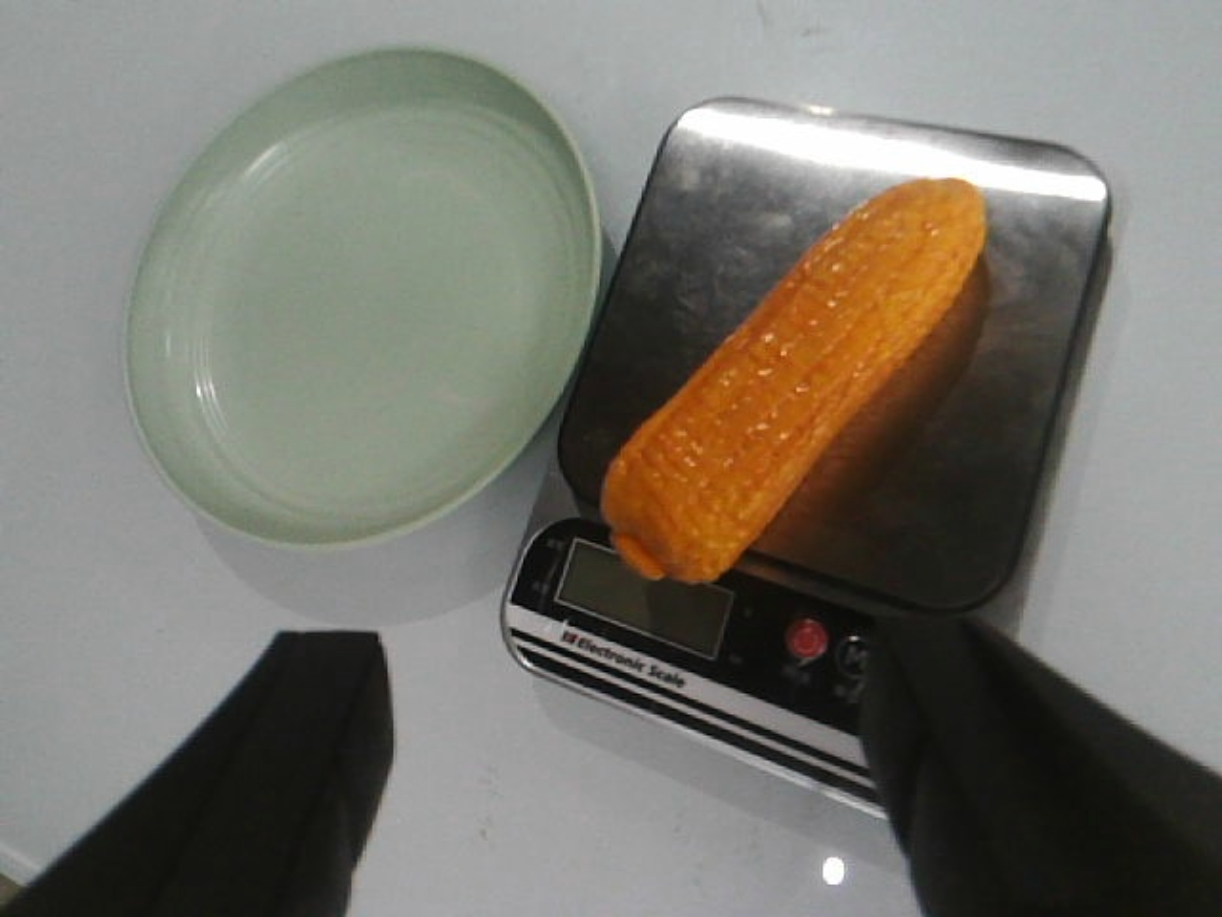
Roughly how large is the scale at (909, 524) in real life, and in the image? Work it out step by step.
Actual size ≈ 19.3 cm
Opposite edges: (716, 744), (918, 125)
Size in pixels = √((918 - 716)² + (744 - 125)²) = 651 px
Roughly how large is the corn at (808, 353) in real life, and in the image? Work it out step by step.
Actual size ≈ 13.4 cm
Opposite edges: (628, 563), (959, 180)
Size in pixels = √((959 - 628)² + (563 - 180)²) = 506 px
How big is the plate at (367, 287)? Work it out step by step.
Actual size ≈ 19.1 cm
Opposite edges: (246, 532), (480, 63)
Size in pixels = √((480 - 246)² + (532 - 63)²) = 524 px
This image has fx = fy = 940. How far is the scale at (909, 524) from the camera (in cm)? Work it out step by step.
Distance from the camera = focal length × actual size / size in pixels = 940 × 19.3 / 651 = 27.9 cm
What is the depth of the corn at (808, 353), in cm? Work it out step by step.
Distance from the camera = focal length × actual size / size in pixels = 940 × 13.4 / 506 = 24.9 cm
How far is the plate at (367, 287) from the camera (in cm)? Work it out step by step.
Distance from the camera = focal length × actual size / size in pixels = 940 × 19.1 / 524 = 34.3 cm
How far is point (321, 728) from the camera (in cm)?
9.5
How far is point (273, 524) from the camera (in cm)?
33.6
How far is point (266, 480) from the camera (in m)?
0.35
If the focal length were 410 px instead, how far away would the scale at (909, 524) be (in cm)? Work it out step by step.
Distance from the camera = focal length × actual size / size in pixels = 410 × 19.3 / 651 = 12.2 cm
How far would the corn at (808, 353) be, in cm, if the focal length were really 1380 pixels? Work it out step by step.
Distance from the camera = focal length × actual size / size in pixels = 1380 × 13.4 / 506 = 36.5 cm
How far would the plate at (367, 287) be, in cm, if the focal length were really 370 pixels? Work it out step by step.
Distance from the camera = focal length × actual size / size in pixels = 370 × 19.1 / 524 = 13.5 cm
